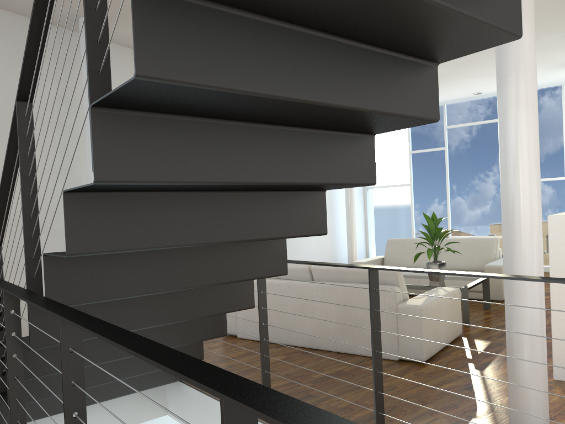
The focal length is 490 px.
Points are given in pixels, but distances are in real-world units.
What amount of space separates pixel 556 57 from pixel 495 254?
2.13m

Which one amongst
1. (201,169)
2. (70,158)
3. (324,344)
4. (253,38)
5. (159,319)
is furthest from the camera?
(70,158)

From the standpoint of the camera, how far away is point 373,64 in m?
1.25

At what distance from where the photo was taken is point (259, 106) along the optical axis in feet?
3.69

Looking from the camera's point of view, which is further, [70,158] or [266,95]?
[70,158]

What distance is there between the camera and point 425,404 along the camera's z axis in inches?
89.6

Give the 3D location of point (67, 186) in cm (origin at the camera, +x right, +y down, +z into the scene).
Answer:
(-163, -29, 370)

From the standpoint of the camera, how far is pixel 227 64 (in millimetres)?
970

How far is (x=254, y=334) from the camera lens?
3571 millimetres

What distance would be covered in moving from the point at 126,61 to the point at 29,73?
2.83 meters

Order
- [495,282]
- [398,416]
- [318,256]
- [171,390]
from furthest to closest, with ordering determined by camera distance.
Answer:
[318,256]
[495,282]
[171,390]
[398,416]

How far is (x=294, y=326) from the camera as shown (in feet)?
11.0

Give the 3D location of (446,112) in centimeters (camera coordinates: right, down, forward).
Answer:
(238, -163, 713)

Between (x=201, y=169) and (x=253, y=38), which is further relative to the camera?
(x=201, y=169)

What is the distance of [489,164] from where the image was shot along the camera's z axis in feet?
22.4

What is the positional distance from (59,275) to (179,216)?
15.8 inches

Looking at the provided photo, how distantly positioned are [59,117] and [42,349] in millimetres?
2325

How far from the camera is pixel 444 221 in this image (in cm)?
721

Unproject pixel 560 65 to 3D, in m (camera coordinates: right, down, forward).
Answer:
(3.06, -1.74, 5.38)

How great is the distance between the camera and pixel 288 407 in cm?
51

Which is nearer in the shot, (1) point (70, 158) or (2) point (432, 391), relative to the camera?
(2) point (432, 391)

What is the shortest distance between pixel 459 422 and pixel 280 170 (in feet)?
4.68

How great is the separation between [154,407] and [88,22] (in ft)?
8.03
